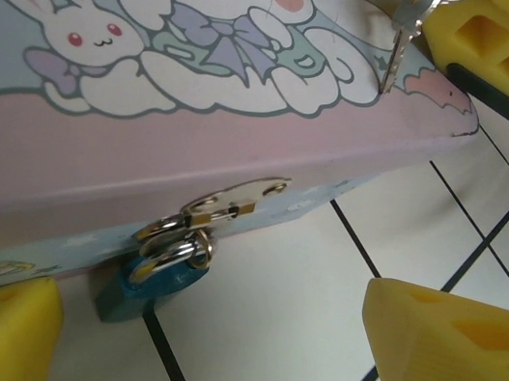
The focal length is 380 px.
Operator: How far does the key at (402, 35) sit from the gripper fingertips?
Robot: About 0.078 m
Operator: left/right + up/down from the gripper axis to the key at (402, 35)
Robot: 0.045 m to the right / 0.058 m up
